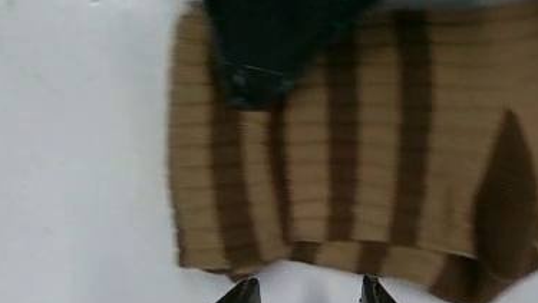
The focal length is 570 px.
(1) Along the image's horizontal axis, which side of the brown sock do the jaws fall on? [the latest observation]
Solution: left
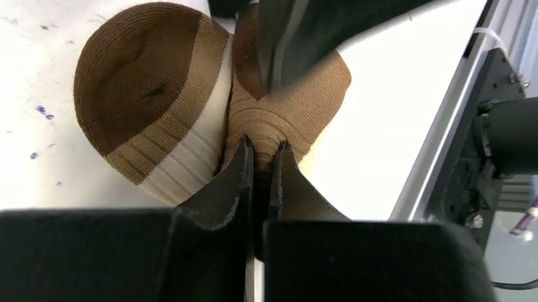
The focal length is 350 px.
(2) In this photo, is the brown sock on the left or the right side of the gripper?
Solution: left
